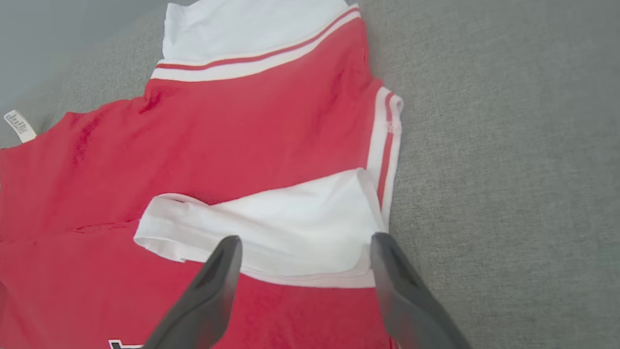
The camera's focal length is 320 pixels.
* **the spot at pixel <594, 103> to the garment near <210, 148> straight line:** 21.0 cm
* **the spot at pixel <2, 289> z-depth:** 29.3 cm
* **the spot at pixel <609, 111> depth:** 14.4 cm
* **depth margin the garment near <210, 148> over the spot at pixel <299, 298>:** 5.0 cm
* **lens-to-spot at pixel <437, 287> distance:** 15.6 cm
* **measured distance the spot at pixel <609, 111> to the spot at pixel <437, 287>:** 11.0 cm
